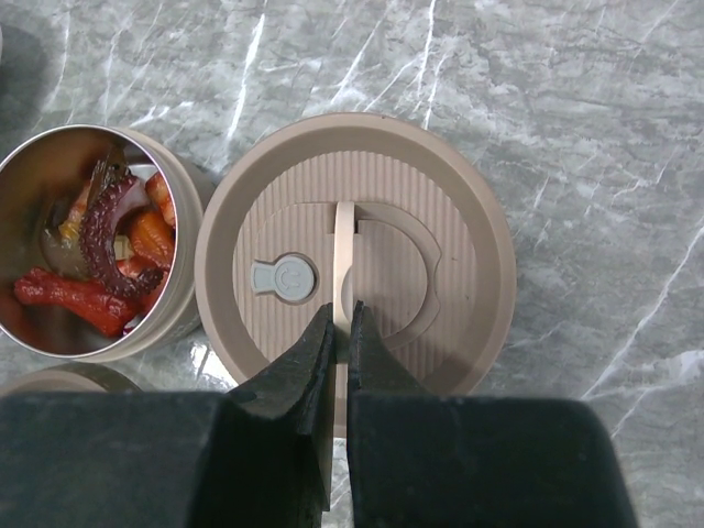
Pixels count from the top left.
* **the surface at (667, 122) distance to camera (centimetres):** 21.4
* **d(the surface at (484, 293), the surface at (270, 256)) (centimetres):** 7.9
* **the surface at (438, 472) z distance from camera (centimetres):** 3.0
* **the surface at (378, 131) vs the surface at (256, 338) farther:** surface at (256, 338)
